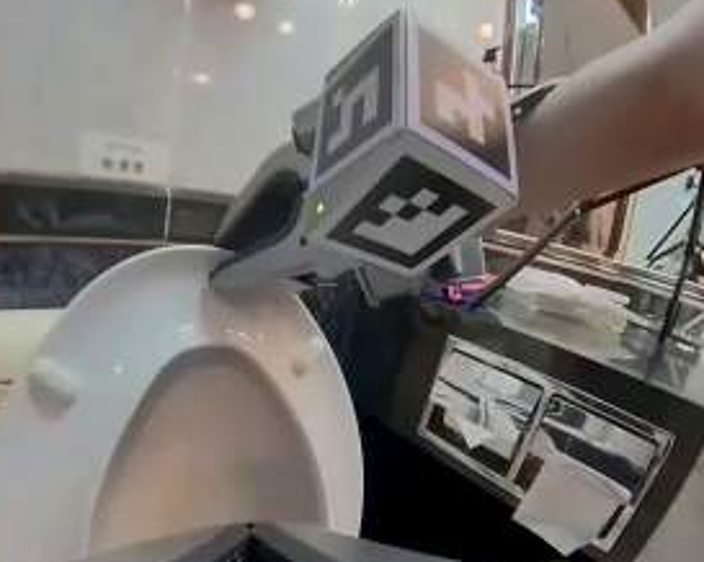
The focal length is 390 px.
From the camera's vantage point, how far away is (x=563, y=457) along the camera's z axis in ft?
1.452

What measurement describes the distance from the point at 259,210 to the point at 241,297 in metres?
0.069

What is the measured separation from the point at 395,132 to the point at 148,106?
1.214ft

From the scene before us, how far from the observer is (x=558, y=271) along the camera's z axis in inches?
35.13

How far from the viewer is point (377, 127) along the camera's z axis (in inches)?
5.45

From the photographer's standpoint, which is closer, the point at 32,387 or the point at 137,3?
the point at 32,387

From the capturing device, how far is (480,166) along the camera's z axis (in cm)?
14.7

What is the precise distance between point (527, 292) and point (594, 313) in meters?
0.139

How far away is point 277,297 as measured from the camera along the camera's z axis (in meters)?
0.311

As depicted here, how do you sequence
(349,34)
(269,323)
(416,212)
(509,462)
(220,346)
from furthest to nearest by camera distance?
(349,34), (509,462), (269,323), (220,346), (416,212)

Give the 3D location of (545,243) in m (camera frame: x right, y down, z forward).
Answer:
(0.262, -0.053, 0.531)

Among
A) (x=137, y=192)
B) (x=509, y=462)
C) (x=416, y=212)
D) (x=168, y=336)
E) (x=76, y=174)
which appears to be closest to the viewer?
(x=416, y=212)

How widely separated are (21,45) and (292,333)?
389 millimetres

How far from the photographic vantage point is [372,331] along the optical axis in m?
0.664

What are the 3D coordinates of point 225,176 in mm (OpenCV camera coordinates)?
(-153, -134, 466)

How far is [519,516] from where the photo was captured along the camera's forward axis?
46.4 cm

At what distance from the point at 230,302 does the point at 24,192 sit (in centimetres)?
25.8

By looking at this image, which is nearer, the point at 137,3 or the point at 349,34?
the point at 137,3

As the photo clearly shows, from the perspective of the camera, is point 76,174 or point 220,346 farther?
point 76,174

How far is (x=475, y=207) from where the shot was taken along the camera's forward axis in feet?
0.527

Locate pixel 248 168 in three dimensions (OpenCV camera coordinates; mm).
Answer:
(-128, -148, 487)

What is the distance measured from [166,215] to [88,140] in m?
0.121

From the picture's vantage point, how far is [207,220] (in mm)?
459
